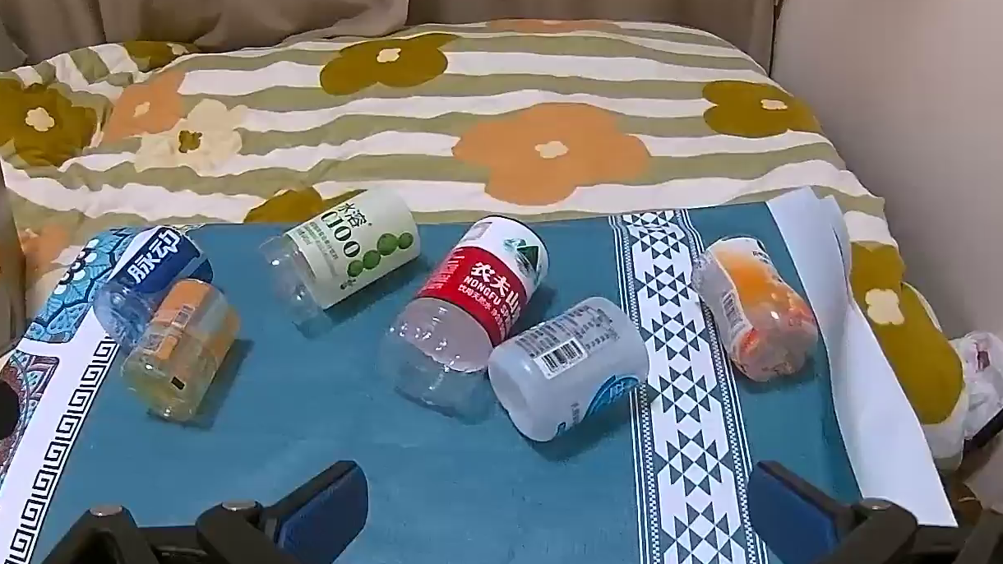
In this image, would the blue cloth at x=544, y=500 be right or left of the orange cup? left
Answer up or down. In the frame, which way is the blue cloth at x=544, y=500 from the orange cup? down
